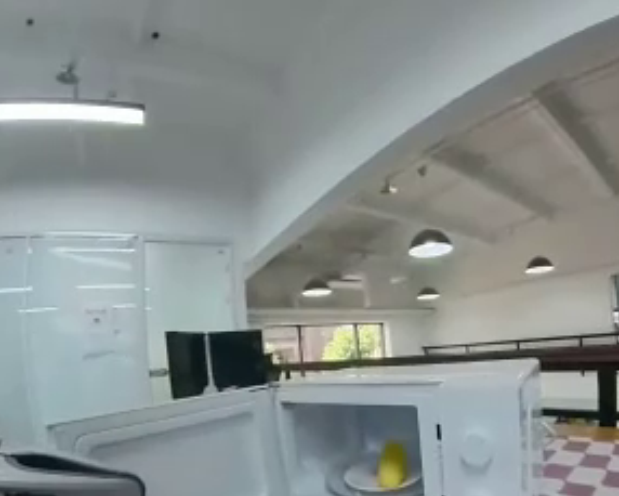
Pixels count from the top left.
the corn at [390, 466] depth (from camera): 48.1 centimetres
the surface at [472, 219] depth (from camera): 536.5 centimetres
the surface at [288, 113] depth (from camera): 316.1 centimetres
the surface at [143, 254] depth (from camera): 337.0 centimetres
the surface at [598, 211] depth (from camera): 428.6 centimetres
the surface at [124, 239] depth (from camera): 332.9 centimetres
